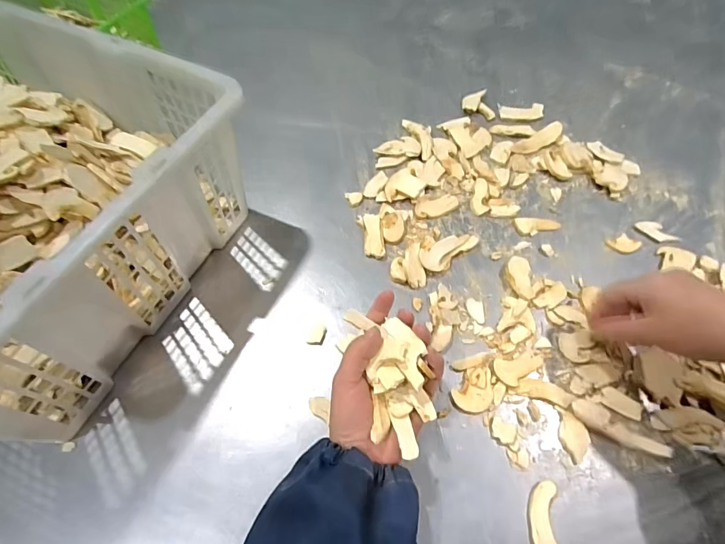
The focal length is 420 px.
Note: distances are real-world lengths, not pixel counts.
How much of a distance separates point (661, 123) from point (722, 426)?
40.7 cm

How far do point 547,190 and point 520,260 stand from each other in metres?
0.120

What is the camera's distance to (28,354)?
285 mm

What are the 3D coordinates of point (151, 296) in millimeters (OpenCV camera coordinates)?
(-197, 23, 389)

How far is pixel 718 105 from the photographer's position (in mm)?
581

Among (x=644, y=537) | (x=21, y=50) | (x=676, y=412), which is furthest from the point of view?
(x=21, y=50)

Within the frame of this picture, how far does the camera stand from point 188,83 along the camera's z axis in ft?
1.265

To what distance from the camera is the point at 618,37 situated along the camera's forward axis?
0.656 metres

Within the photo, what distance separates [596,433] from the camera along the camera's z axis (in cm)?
36.2

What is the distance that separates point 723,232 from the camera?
1.559ft

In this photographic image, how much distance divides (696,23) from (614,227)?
1.618ft

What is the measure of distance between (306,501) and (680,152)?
1.994 feet

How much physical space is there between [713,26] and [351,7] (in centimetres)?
59.7

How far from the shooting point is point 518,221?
1.572 ft

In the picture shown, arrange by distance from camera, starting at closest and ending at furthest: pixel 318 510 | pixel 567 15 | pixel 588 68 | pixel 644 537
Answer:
pixel 318 510 → pixel 644 537 → pixel 588 68 → pixel 567 15

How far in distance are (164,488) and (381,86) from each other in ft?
1.804

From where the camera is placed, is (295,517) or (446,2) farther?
(446,2)

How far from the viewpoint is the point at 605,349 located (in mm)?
403

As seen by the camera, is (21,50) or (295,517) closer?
(295,517)

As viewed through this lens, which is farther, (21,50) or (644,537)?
(21,50)

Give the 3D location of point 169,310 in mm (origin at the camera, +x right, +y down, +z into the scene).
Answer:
(-194, 39, 419)

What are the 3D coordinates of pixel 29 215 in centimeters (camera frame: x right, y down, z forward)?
(-28.1, -4.8, 35.1)

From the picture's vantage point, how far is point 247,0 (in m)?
0.692
